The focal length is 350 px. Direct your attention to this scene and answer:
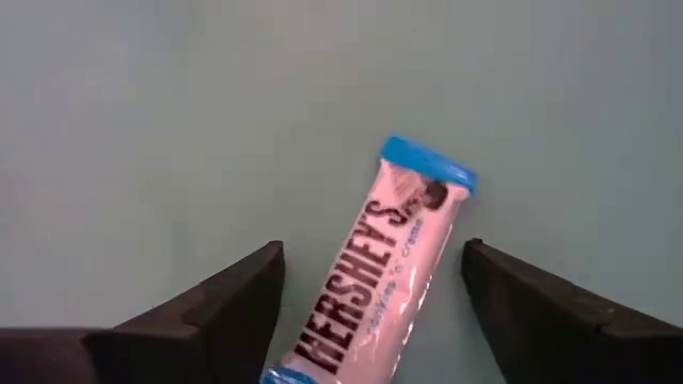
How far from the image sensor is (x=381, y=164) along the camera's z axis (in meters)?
0.112

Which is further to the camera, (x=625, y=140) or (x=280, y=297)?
(x=625, y=140)

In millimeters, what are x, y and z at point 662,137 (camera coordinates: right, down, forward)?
(115, -21, 123)

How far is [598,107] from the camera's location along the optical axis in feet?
0.423

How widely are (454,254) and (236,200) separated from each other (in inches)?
2.84

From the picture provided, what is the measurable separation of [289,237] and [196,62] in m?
0.084

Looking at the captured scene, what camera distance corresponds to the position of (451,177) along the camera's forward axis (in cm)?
10.8

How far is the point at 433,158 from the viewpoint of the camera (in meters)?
0.110

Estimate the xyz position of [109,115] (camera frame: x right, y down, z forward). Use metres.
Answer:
(-0.088, -0.030, 0.129)

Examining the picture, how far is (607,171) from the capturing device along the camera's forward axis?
118 mm

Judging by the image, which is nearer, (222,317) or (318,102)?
(222,317)

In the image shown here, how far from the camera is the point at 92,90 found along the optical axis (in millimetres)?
133

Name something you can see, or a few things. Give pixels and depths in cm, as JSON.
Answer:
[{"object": "bar", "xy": [374, 283], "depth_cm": 10.1}]

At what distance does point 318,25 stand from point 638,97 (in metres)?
0.129

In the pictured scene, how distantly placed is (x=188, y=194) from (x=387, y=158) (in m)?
0.067

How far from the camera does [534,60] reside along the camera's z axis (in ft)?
0.453

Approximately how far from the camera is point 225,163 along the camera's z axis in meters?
0.120

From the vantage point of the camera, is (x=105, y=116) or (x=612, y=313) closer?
(x=612, y=313)
